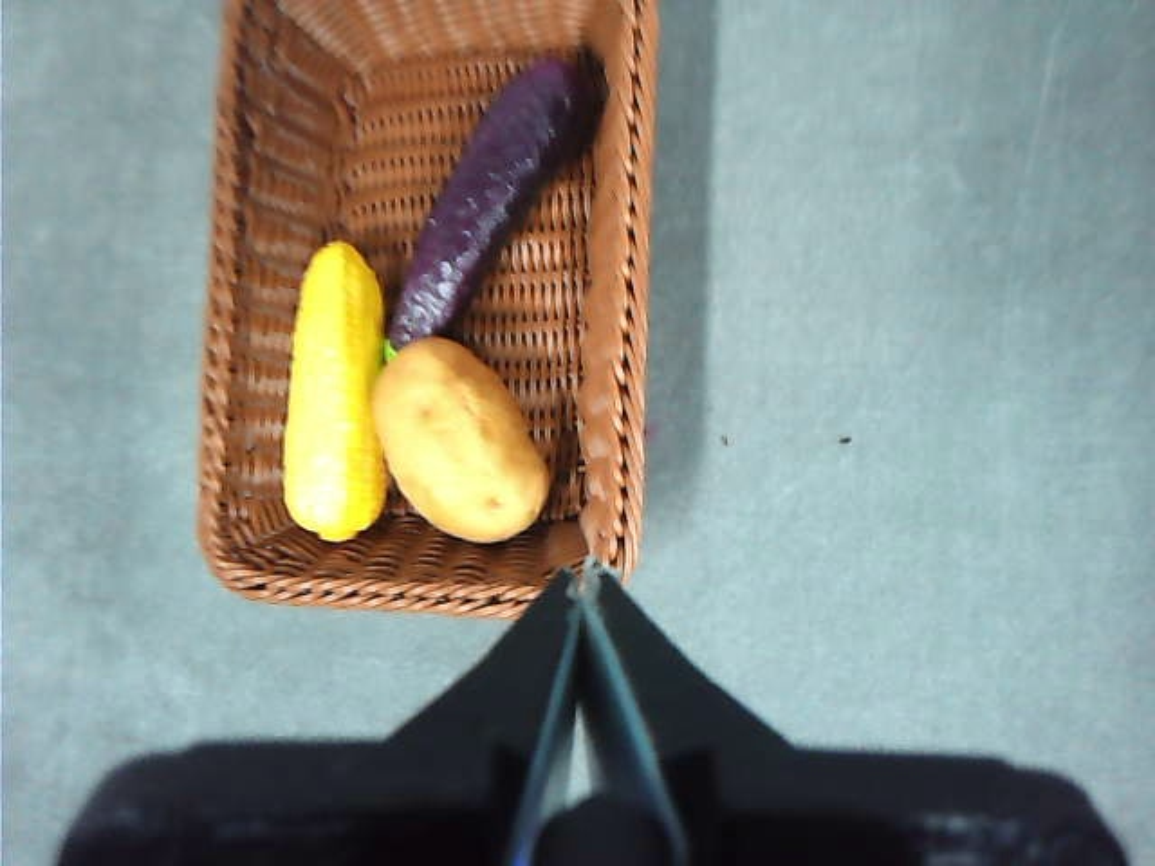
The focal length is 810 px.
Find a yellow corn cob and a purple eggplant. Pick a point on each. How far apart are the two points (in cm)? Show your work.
Yellow corn cob: at (338, 388), depth ≈ 34.9 cm
Purple eggplant: at (488, 188), depth ≈ 34.5 cm
Difference in the image plane ≈ 10.7 cm
Depth difference = 34.9 - 34.5 = 0.4 cm
Total distance = sqrt(difference in the image plane^2 + depth difference^2) = sqrt(10.7^2 + 0.4^2) = 10.7 cm
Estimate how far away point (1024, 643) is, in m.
0.351
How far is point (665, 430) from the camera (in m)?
0.381
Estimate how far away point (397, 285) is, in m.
0.391
